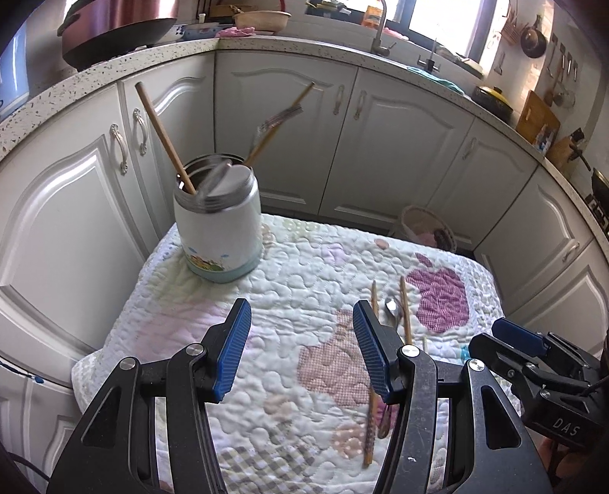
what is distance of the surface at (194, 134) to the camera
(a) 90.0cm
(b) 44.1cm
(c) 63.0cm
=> (c) 63.0cm
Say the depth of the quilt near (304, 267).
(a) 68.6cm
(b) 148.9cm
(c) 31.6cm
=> (c) 31.6cm
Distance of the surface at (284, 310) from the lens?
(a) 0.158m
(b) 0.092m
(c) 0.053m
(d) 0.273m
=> (d) 0.273m
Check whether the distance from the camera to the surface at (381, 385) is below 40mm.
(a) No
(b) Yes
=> (a) No
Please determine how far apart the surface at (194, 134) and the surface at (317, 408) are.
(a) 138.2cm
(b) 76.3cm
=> (b) 76.3cm
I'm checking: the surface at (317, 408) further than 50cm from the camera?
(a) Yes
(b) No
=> (b) No
